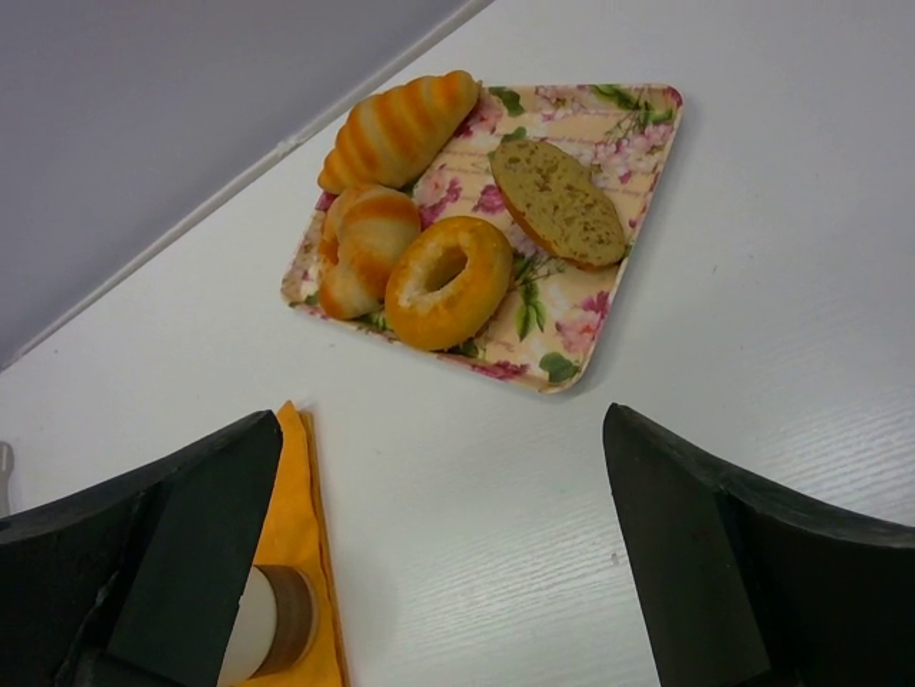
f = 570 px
Would a line sliding down from the top of the photo reach the golden doughnut near 449,282 before the bread near 395,132? no
For a loop over y counting up from 0 in top-left-origin pixel coordinates, which is reached first, the golden doughnut near 449,282 or the bread near 395,132? the bread
